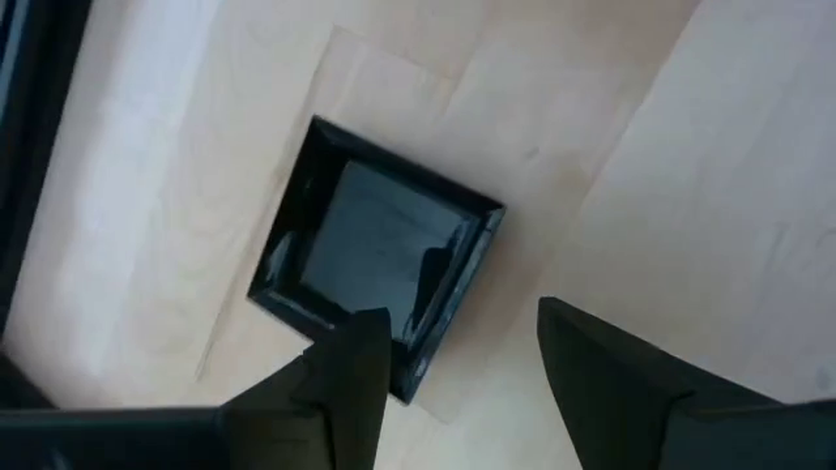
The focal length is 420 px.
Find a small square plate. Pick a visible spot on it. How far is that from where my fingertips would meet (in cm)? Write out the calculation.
Where the fingertips would meet: at (460, 313), depth ~ 11.0 cm
Small square plate: at (372, 255), depth ~ 13.1 cm
Ahead = object depth - fingertip depth = 13.1 - 11.0 = 2.1 cm
Right of the fingertips ~ -2.5 cm
Down from the fingertips ~ -1.4 cm
Distance = sqrt(ahead**2 + right**2 + down**2) = sqrt(2.1**2 + (-2.5)**2 + (-1.4)**2) = 3.6 cm
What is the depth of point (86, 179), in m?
0.177
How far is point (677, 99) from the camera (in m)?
0.103
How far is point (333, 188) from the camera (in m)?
0.134
